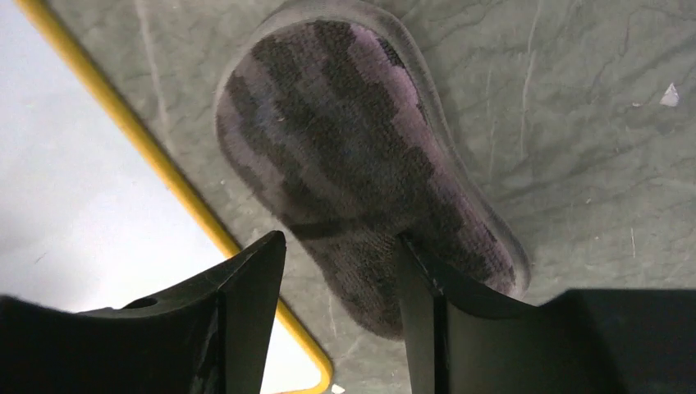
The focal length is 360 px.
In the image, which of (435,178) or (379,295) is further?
(379,295)

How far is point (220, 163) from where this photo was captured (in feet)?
0.523

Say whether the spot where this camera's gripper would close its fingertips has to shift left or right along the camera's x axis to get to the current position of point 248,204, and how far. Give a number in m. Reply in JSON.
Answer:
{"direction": "left", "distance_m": 0.044}

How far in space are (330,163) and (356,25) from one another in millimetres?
48

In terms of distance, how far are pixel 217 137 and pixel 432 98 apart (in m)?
0.084

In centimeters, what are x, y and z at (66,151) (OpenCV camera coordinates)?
(-14.7, -2.2, 17.9)

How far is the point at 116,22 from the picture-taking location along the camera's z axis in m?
0.139

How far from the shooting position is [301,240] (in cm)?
16.0

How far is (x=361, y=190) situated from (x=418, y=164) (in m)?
0.024

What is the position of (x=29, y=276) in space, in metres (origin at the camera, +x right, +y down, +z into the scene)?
(-0.229, 0.057, 0.248)

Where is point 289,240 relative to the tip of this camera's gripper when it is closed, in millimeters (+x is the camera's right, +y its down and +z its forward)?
(-25, 3, 21)

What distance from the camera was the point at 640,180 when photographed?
0.119 meters

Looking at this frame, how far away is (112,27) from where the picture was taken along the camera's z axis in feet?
0.459

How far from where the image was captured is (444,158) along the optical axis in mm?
125

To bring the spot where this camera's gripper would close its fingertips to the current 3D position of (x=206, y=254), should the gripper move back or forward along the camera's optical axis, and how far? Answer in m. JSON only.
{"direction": "forward", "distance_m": 0.041}

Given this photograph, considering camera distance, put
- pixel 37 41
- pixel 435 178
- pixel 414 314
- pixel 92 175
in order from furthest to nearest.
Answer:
pixel 92 175 → pixel 37 41 → pixel 435 178 → pixel 414 314

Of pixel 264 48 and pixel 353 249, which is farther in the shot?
pixel 353 249

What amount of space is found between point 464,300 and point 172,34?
0.139 meters

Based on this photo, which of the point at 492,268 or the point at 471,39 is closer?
the point at 471,39

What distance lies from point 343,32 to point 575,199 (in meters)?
0.100

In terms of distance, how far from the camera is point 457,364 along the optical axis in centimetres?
6.2

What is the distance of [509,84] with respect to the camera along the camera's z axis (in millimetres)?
114

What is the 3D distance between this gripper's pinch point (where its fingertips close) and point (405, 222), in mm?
29

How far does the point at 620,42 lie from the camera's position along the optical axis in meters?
0.102

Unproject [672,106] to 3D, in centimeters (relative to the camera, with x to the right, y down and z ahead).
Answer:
(9.6, -2.7, 10.6)

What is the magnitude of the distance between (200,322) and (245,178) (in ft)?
0.287

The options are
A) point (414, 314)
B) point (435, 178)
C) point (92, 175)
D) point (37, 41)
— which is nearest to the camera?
point (414, 314)
